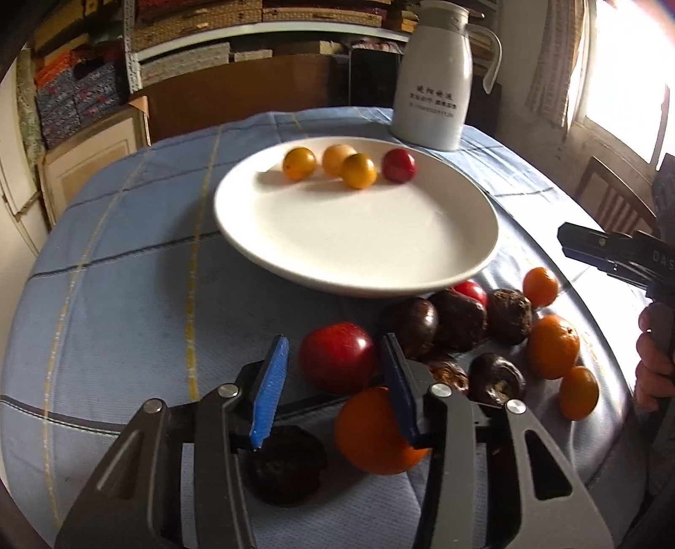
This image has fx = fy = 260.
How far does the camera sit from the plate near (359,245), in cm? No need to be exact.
Around 20cm
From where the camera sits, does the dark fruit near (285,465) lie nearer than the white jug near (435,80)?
Yes
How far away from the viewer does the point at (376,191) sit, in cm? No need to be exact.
Around 26cm
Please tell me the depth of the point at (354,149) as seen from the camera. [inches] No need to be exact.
Around 11in
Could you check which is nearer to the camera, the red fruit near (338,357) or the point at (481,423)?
The point at (481,423)
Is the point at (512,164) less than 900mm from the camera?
Yes
